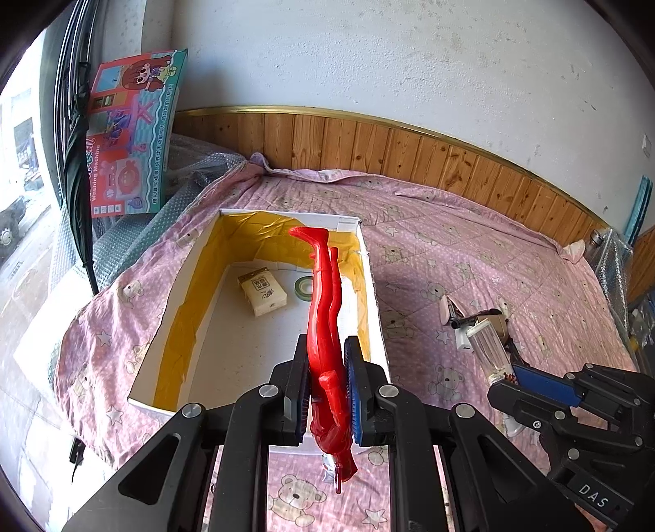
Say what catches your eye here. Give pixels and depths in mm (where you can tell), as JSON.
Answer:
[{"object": "small cream packet", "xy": [264, 293], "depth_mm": 376}, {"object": "colourful toy carton", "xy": [131, 135]}, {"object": "white box", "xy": [372, 317]}]

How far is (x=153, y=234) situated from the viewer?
473mm

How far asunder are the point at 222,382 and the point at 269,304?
137mm

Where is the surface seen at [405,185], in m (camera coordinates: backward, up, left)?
(-0.700, 0.279, -0.238)

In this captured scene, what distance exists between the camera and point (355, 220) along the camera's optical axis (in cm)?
38.2

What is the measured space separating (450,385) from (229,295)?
0.372m

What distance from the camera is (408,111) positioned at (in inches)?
22.24

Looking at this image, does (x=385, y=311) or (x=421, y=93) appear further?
(x=421, y=93)

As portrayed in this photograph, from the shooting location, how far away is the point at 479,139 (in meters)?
0.563

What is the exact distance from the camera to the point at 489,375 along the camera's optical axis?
0.394 feet

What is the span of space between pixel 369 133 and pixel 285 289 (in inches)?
20.27

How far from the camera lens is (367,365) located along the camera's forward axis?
0.098 meters

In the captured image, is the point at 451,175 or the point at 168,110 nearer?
the point at 168,110

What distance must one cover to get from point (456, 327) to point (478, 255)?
12.43 inches

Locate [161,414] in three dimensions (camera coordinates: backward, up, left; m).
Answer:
(-0.151, -0.113, 0.137)

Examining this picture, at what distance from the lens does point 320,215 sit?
1.236ft

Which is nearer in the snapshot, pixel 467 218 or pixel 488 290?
pixel 488 290

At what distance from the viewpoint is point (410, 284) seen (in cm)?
46.4
